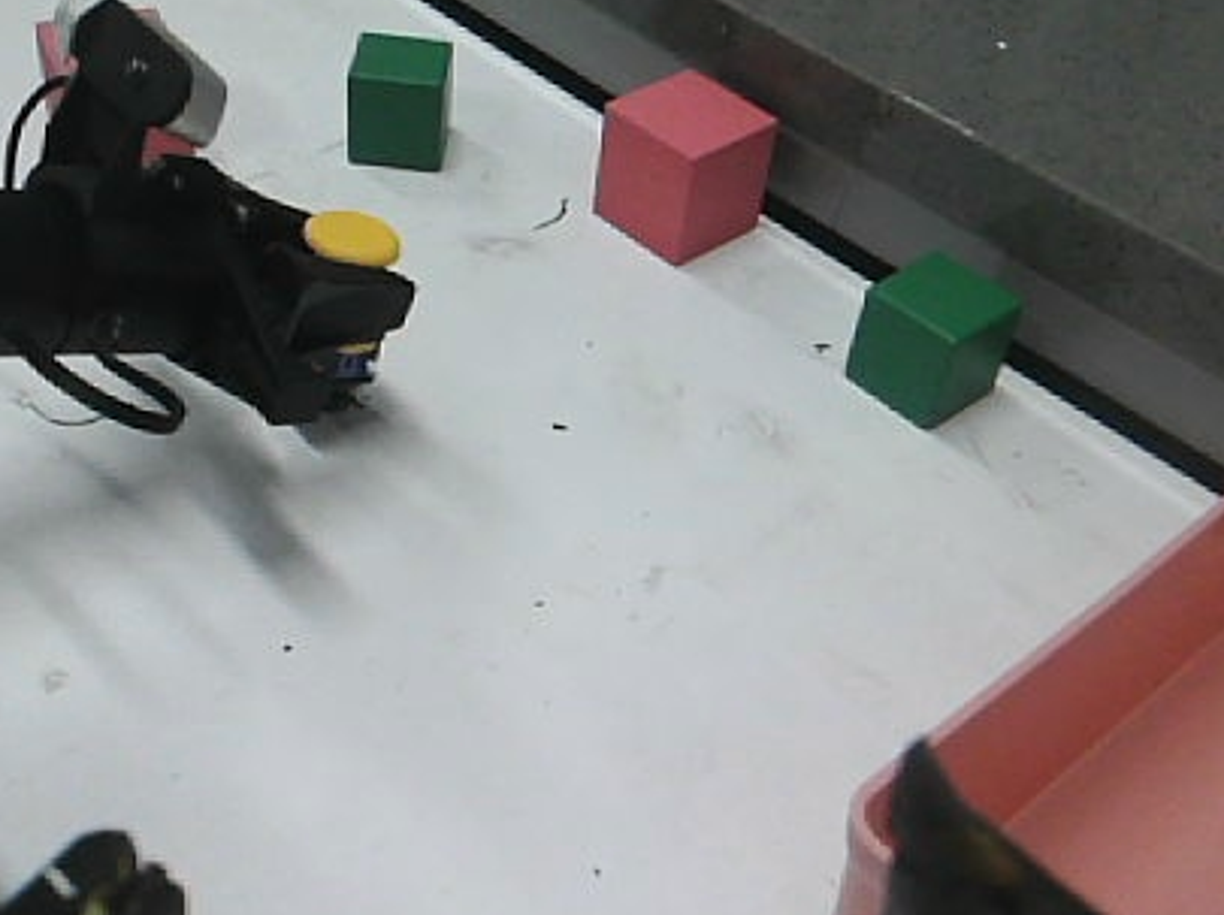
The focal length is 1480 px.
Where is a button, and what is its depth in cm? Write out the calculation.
Pixel: (346, 237)
Edges: (303, 230), (399, 245)
Apparent size = √((399 − 303)² + (245 − 230)²) = 97 px
Physical size ≈ 3.8 cm
Depth = focal length × physical size / apparent size = 1480 × 3.8 / 97 = 58.0 cm
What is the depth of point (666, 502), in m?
0.604
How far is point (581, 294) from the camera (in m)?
0.701
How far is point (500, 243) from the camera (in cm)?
72.6
